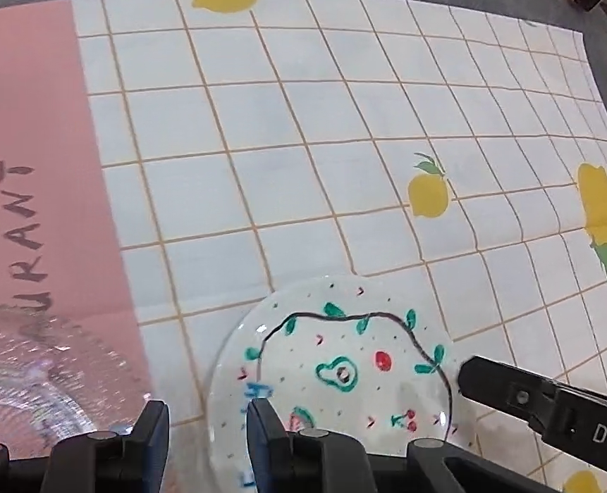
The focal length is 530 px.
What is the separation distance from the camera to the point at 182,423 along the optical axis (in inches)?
8.64

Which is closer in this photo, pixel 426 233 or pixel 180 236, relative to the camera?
pixel 180 236

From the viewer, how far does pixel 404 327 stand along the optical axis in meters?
0.28

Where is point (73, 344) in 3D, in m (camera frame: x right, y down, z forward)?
(-0.100, 0.043, 0.211)

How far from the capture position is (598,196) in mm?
421

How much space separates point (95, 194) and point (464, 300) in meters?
0.22

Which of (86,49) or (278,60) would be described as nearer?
(86,49)

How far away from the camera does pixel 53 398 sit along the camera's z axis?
7.81 inches

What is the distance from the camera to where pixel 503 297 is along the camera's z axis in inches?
12.76

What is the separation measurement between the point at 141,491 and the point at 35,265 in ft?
0.53

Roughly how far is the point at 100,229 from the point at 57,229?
0.069 ft

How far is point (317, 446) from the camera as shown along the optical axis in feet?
0.34

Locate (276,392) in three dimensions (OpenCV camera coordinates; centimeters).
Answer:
(-1.2, 6.9, 24.2)

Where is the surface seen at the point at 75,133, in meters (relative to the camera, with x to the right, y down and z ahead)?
(-0.118, -0.062, 0.254)

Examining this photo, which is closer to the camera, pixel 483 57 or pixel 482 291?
pixel 482 291

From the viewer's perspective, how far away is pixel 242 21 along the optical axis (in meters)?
0.33

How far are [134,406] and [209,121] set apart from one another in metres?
0.16

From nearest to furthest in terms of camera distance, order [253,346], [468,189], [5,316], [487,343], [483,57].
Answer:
[5,316]
[253,346]
[487,343]
[468,189]
[483,57]

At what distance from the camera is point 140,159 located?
262mm

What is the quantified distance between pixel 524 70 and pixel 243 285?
363 millimetres

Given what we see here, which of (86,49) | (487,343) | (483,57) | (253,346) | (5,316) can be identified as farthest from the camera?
(483,57)

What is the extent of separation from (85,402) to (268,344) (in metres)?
0.09

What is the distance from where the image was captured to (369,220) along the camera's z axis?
303 mm
